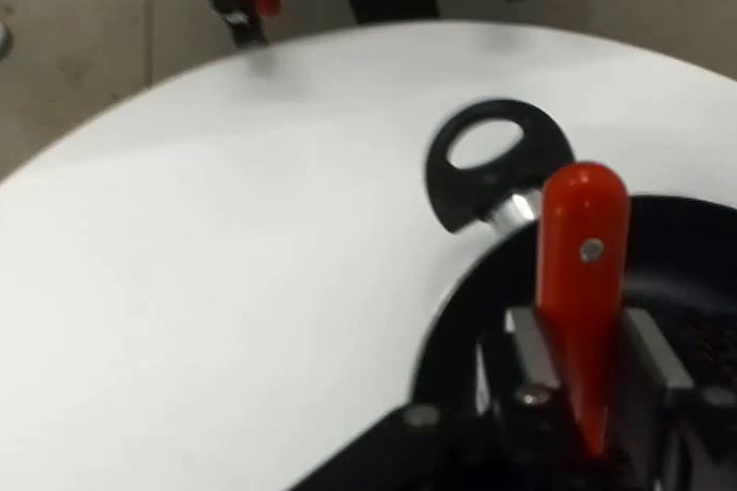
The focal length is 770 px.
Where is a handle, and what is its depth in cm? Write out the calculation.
Location: (469, 190)
Endpoints: (427, 191), (551, 119)
Span in pixels = √((551 − 427)² + (191 − 119)²) = 143 px
Actual span ≈ 7.7 cm
Depth = focal length × actual span ÷ span in pixels = 770 × 7.7 ÷ 143 = 41.5 cm
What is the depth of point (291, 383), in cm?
50.5
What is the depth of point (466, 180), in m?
0.420
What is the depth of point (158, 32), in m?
1.493
